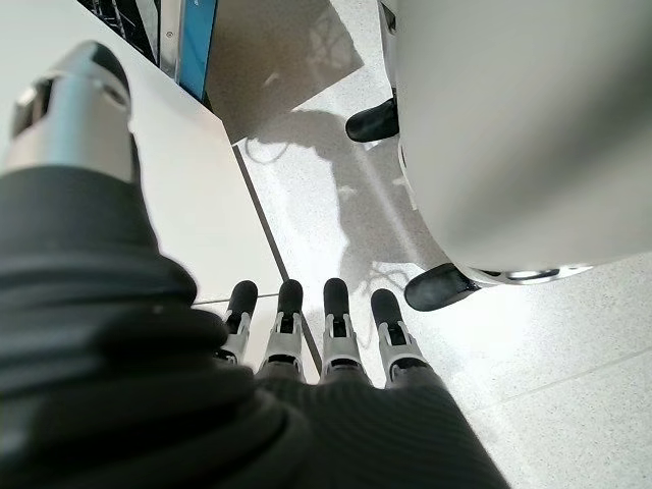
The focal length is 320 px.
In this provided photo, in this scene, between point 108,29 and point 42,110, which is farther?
point 108,29

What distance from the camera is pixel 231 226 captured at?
0.48 metres

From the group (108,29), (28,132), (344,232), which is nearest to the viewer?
(28,132)

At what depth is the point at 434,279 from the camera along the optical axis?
0.54m

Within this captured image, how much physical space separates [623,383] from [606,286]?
135 mm

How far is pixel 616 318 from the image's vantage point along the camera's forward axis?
19.08 inches

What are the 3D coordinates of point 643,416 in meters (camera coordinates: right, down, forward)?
(0.463, 0.259, 0.443)

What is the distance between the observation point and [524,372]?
0.49 m

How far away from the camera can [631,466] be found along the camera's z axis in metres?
0.43

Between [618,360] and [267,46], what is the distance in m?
0.86

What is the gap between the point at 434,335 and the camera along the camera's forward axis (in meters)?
0.53

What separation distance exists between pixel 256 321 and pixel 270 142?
1.356ft

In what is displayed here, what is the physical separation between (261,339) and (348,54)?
614 millimetres

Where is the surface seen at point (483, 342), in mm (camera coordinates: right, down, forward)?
(281, 183, 511)

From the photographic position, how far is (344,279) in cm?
58.2

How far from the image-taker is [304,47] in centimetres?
73.5

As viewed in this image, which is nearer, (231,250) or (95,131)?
(95,131)

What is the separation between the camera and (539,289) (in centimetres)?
51.5

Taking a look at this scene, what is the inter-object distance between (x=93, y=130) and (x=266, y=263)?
458 mm

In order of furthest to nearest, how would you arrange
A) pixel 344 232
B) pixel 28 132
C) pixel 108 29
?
pixel 344 232 → pixel 108 29 → pixel 28 132

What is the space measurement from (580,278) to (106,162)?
0.65 meters

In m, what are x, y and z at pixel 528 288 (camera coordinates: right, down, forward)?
(0.355, 0.099, 0.517)
